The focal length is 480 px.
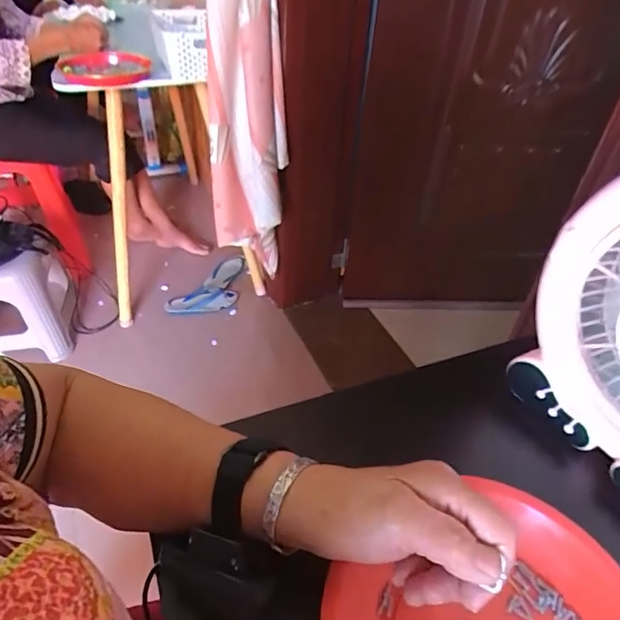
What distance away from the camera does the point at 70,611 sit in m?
0.211

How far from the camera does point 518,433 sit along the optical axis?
43.2 cm

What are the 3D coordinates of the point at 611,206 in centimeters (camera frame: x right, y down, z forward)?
(21.8, -7.5, 34.4)

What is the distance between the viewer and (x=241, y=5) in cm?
102.4

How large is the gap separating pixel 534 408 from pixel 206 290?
1382mm

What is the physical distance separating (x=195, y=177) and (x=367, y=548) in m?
2.137

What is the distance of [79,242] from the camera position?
1555mm

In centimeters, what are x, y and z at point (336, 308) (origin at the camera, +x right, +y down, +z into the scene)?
(9.4, -0.7, 168.5)

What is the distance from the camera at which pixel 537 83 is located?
1201 mm

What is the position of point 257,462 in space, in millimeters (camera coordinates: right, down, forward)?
(-31, 90, 281)

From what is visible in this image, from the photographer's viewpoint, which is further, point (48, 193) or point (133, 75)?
point (48, 193)

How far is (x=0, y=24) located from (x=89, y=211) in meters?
0.760

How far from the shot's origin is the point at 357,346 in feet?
5.700

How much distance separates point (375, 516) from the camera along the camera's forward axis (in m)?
0.234

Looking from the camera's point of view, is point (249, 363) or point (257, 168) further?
point (249, 363)

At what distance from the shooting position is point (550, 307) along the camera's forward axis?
0.405m

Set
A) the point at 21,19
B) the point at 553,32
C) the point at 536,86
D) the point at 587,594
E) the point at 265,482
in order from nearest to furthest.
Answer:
the point at 265,482 < the point at 587,594 < the point at 553,32 < the point at 536,86 < the point at 21,19

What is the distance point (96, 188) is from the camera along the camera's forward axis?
1912 mm

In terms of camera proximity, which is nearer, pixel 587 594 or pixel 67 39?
pixel 587 594

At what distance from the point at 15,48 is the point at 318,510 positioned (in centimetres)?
131.6

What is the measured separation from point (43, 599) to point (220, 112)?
113.4 cm

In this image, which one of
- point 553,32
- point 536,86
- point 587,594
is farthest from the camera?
point 536,86

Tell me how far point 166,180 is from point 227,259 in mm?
717
